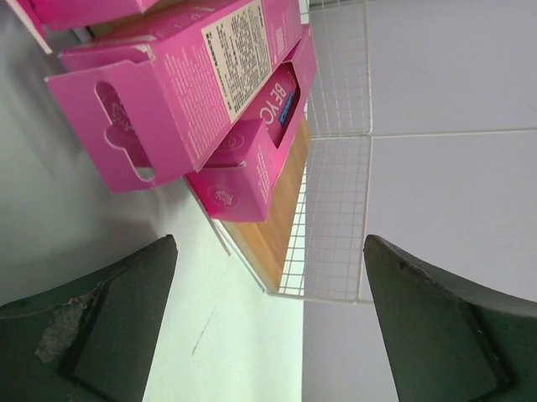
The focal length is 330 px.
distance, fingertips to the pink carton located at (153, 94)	84 mm
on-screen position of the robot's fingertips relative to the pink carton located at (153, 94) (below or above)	below
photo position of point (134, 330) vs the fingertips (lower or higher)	lower
